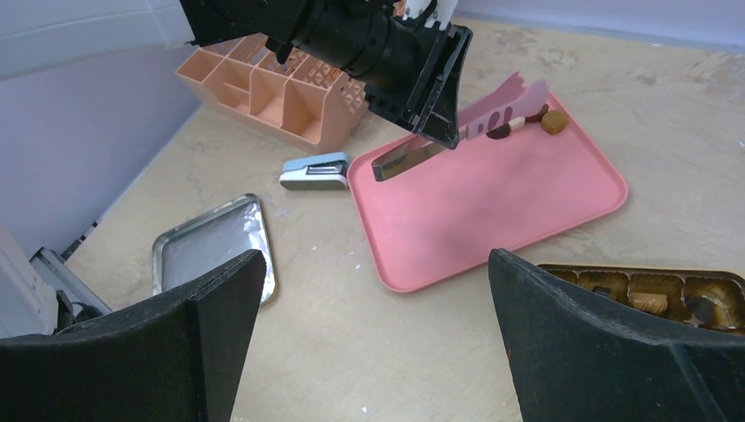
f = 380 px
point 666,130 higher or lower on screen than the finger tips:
higher
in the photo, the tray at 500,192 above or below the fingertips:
above
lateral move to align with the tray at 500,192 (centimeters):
15 to the right
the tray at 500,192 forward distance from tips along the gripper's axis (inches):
10
